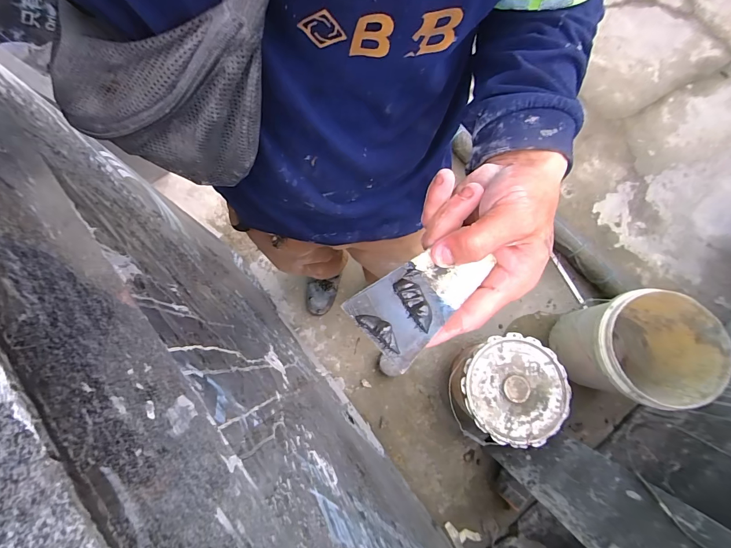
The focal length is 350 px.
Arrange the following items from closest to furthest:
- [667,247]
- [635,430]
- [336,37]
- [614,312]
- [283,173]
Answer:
[336,37], [283,173], [614,312], [635,430], [667,247]

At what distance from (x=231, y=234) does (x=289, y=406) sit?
978 mm

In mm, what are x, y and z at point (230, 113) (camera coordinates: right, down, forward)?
(-98, -115, 246)

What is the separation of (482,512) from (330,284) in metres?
0.862

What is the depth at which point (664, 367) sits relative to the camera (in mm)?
1040

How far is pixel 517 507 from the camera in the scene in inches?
41.83

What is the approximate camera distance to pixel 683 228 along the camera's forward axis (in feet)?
4.268

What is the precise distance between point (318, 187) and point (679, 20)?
2.321 m

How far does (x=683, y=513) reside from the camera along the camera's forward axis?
0.654m

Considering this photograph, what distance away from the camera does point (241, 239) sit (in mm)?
1344

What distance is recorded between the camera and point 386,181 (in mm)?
405

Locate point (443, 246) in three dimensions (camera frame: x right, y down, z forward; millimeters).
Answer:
(48, -18, 221)

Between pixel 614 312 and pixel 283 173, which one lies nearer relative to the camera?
pixel 283 173

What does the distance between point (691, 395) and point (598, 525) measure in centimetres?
40.1

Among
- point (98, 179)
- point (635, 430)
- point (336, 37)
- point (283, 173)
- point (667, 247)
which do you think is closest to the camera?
point (336, 37)

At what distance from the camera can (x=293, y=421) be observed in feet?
1.660

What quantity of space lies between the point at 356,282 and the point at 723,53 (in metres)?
1.948

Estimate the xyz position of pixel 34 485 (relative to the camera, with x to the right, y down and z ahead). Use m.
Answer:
(-0.111, 0.070, 0.113)

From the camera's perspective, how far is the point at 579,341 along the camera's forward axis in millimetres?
1045

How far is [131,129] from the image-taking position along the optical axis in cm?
23.5

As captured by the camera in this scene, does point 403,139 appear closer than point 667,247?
Yes

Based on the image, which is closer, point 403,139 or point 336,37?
point 336,37

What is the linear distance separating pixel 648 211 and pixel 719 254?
0.273 meters
